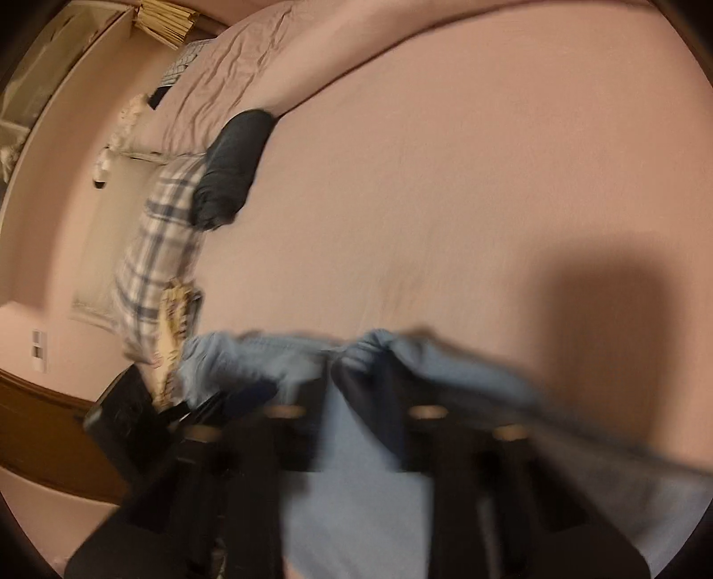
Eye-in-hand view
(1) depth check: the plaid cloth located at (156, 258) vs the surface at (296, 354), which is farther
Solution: the plaid cloth located at (156, 258)
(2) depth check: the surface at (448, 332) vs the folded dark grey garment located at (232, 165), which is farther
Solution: the folded dark grey garment located at (232, 165)
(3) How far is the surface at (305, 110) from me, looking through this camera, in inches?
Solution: 13.1 inches
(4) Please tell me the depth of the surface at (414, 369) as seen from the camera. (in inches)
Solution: 4.4 inches
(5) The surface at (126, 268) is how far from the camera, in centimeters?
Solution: 57.0 centimeters
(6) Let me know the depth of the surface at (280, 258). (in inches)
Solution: 9.9 inches
